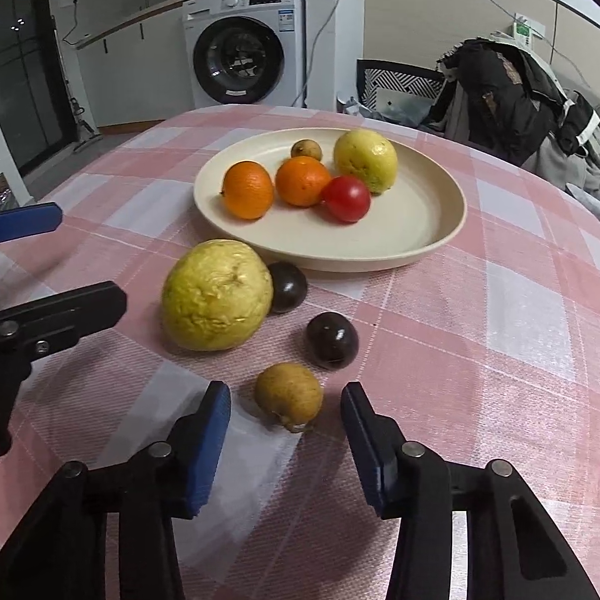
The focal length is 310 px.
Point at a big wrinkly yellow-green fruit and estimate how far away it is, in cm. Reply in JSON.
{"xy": [216, 295], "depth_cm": 11.4}
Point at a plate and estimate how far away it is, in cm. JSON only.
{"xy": [421, 230], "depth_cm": 19.0}
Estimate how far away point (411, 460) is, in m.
0.068
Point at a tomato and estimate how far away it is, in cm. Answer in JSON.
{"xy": [347, 198], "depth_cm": 18.0}
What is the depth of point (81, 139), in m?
1.730
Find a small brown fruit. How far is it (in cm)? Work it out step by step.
Pixel: (289, 396)
Endpoints: (263, 370), (315, 417)
Size in pixels = √((315 − 263)² + (417 − 370)²) = 70 px
Real size ≈ 2.6 cm
Depth = focal length × real size ÷ size in pixels = 310 × 2.6 ÷ 70 = 11.5 cm
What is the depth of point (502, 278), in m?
0.168
